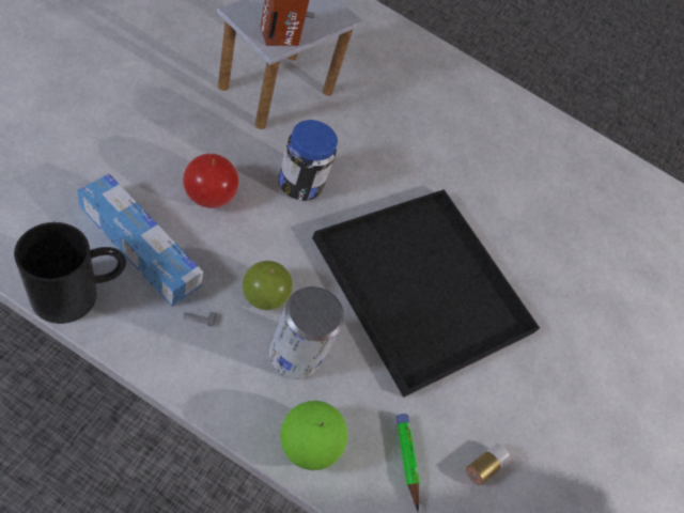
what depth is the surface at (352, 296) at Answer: It's about 0.832 m away.
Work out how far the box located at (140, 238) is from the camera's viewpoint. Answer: Depth: 0.775 m.
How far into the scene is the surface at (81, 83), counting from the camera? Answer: It's roughly 0.926 m from the lens.
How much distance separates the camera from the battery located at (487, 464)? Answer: I'd say 0.749 m.
